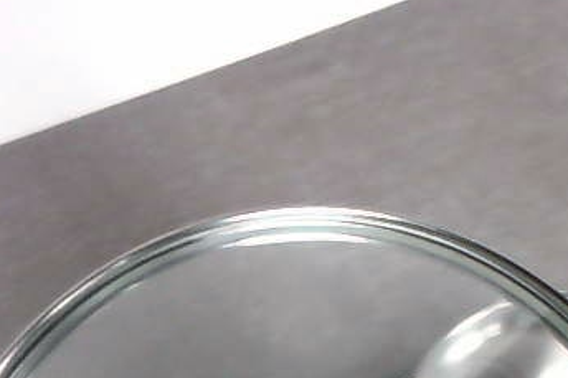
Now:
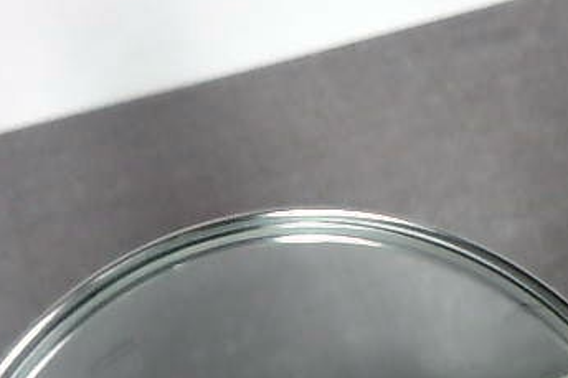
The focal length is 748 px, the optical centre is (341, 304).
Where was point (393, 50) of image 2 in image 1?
[204, 93]
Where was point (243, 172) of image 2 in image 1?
[54, 232]
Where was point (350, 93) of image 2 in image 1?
[163, 140]
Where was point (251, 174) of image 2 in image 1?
[63, 233]
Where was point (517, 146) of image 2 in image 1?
[332, 174]
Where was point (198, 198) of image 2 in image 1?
[8, 265]
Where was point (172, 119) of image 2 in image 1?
out of view
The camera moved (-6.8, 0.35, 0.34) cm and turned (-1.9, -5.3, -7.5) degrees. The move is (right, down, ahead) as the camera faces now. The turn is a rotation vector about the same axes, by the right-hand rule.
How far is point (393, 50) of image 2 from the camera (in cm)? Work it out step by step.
Same point in image 1: (204, 93)
Lens distortion: small
With the camera's turn undone = (204, 93) rotated by (1.9, 5.3, 7.5) degrees = (303, 57)
Parallax in x = 303 − 393 = -90 px
Pixels from centre = 303 − 341 = -38 px
Depth = (focal length × move right − pixels from centre × move ahead) / parallax = (748 × (-6.8) − (-38) × 0.34) / (-90) = (-5086.4 − (-12.92)) / (-90) = -5073.48 / (-90) = 56.4 cm
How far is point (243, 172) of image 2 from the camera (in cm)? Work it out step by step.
Same point in image 1: (54, 232)
Lens distortion: small
With the camera's turn undone = (54, 232) rotated by (1.9, 5.3, 7.5) degrees = (143, 178)
Parallax in x = 143 − 243 = -100 px
Pixels from centre = 143 − 341 = -198 px
Depth = (focal length × move right − pixels from centre × move ahead) / parallax = (748 × (-6.8) − (-198) × 0.34) / (-100) = (-5086.4 − (-67.32)) / (-100) = -5019.08 / (-100) = 50.2 cm
